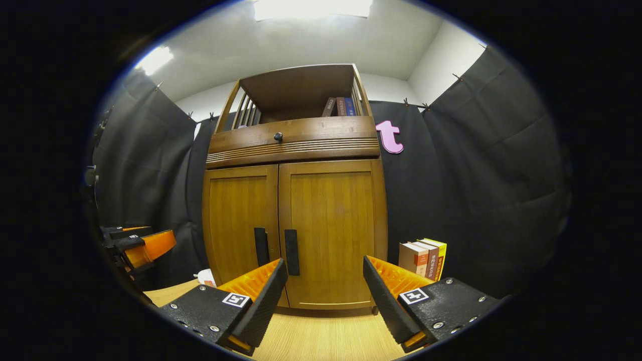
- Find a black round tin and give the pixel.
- No black round tin in view, so I can't say.
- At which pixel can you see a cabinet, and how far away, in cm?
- (296, 210), 41.3 cm
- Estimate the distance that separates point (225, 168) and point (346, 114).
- 58.8 cm
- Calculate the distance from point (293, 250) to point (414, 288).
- 34.3 cm
